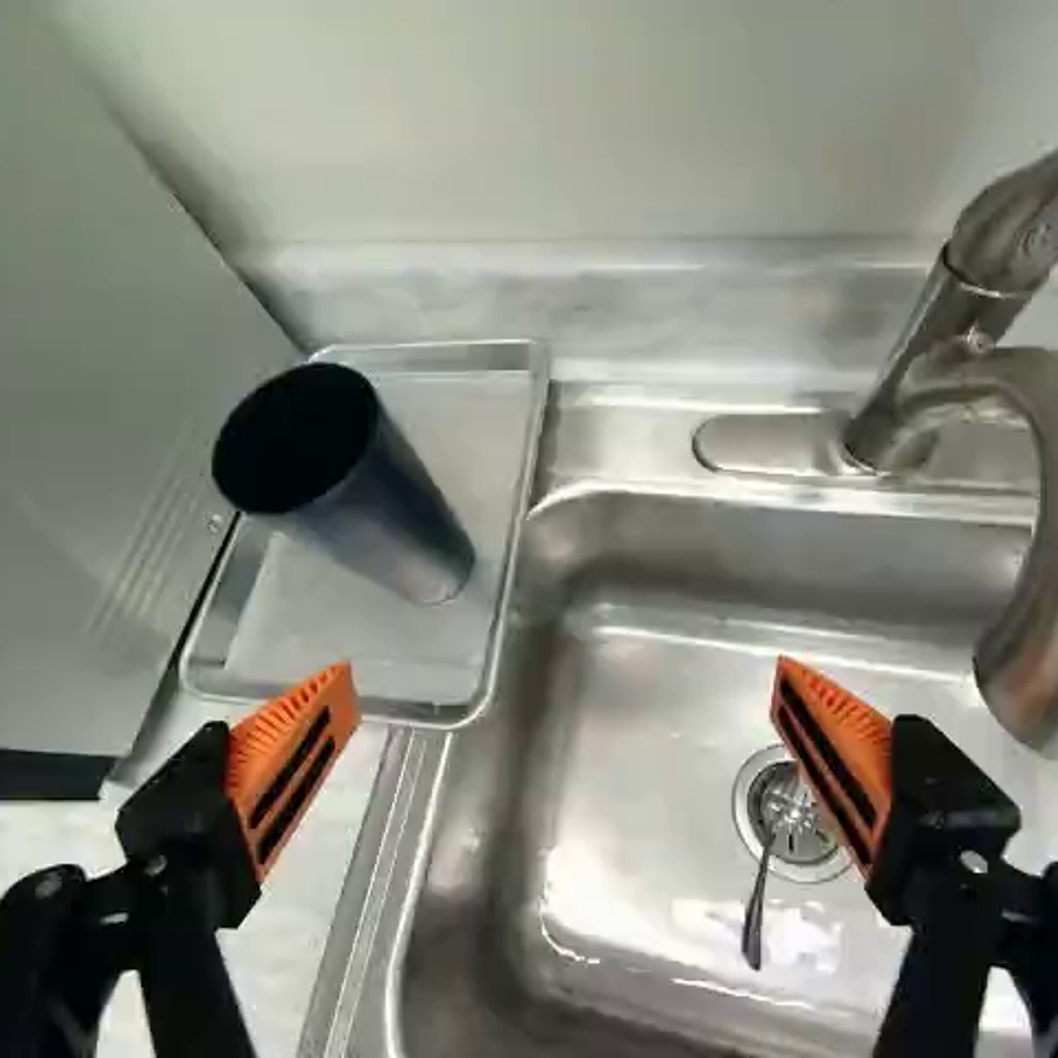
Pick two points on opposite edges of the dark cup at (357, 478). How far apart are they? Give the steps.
Physical size ~ 7.1 cm
Opposite edges: (321, 546), (390, 420)
Apparent size = sqrt((390 - 321)**2 + (546 - 420)**2) = 144 px
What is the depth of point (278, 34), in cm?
30.4
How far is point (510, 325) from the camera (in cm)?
44.1
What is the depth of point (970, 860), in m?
0.104
